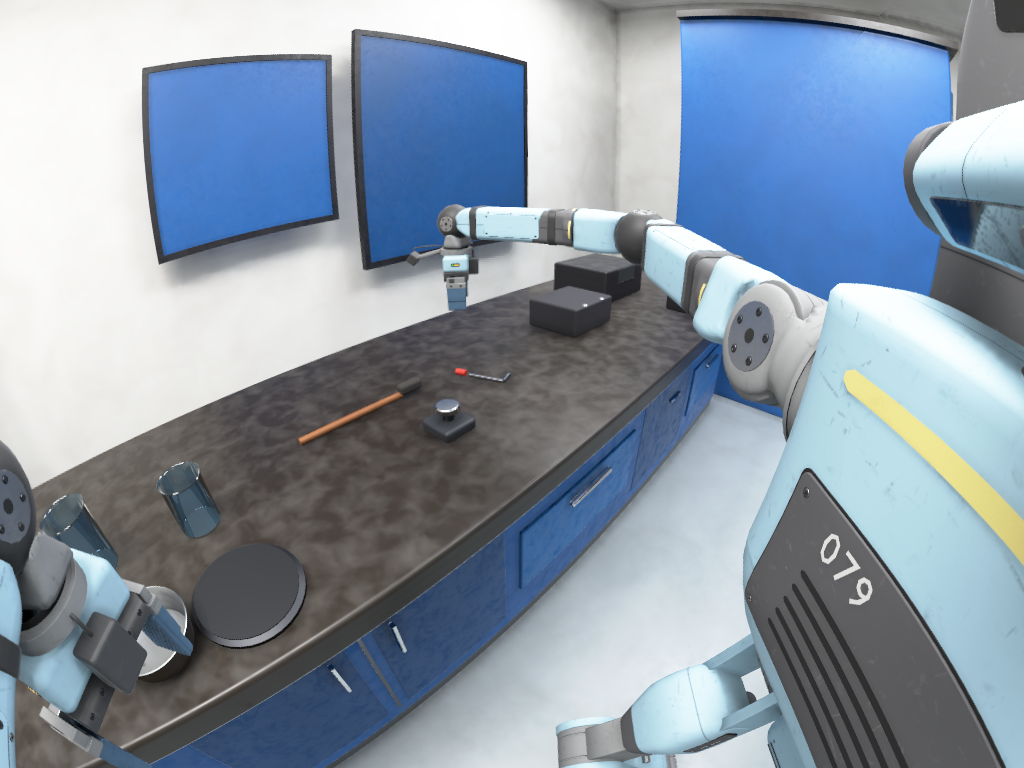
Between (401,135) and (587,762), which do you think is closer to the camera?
(587,762)

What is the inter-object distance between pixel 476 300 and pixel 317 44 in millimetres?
2037

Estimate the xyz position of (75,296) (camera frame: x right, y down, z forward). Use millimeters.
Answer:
(-1880, -377, 1116)

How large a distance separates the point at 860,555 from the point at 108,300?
7.543 feet

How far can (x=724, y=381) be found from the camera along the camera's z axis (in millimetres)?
2749

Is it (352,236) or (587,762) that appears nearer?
(587,762)

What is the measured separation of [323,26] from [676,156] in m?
3.198

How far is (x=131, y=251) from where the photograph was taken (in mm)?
1278

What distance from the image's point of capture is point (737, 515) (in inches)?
70.78

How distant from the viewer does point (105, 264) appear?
1.196 metres

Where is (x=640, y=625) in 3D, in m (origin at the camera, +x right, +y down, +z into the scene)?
(0.470, 0.883, 1.341)

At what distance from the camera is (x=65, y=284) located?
1.062 meters

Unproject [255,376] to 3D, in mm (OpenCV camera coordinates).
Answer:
(-1350, -39, 1968)

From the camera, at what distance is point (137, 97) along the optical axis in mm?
1017

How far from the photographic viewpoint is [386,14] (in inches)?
67.14

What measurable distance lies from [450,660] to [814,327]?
1275 millimetres

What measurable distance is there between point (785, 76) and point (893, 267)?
1.279 m

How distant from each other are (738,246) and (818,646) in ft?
8.845

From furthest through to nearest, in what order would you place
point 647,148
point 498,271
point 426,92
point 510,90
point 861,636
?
1. point 647,148
2. point 498,271
3. point 510,90
4. point 426,92
5. point 861,636

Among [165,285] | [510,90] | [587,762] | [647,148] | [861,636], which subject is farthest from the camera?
[647,148]

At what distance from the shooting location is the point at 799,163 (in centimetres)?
186.9

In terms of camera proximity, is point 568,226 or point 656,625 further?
point 656,625

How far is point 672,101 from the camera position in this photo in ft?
10.519
